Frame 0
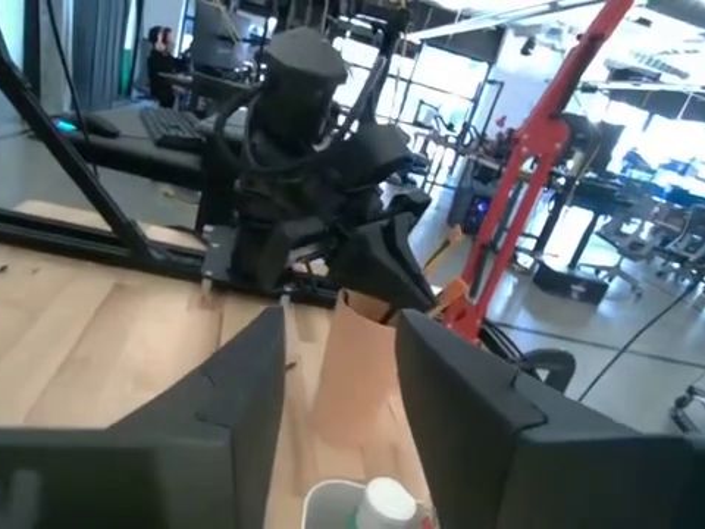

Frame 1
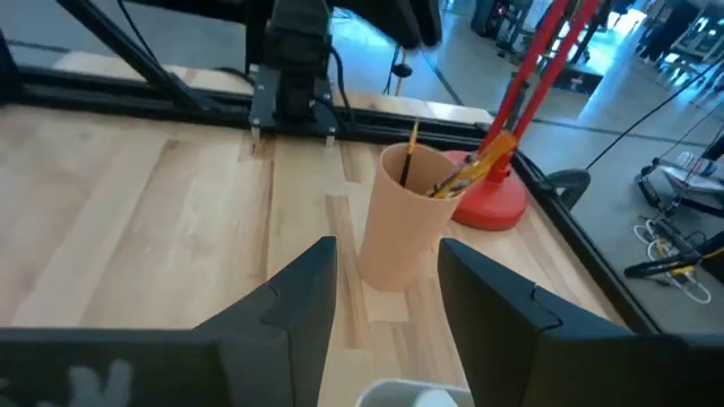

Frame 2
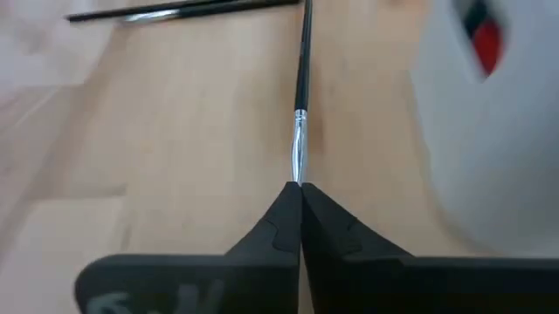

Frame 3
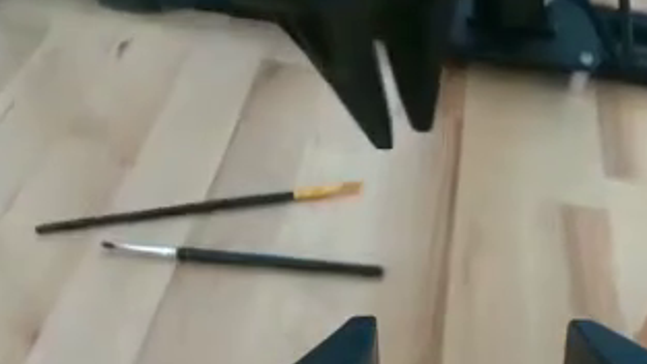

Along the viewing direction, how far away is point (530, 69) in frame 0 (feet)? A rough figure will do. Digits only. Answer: 16
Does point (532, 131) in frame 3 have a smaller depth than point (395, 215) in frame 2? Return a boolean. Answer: false
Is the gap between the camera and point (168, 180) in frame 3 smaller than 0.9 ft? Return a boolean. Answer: false
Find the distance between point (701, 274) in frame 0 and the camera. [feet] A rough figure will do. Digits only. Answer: 15
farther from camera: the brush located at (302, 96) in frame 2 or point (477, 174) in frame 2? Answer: brush located at (302, 96) in frame 2
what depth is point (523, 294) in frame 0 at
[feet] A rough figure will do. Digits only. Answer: 13
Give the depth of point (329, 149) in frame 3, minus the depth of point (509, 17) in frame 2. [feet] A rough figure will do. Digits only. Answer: 1
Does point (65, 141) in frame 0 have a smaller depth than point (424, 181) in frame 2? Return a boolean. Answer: false
